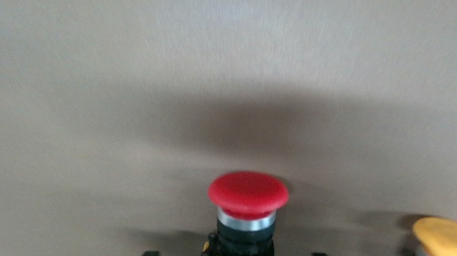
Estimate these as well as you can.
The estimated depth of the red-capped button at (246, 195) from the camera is 148 millimeters.
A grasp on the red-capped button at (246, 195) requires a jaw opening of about 41 millimeters.
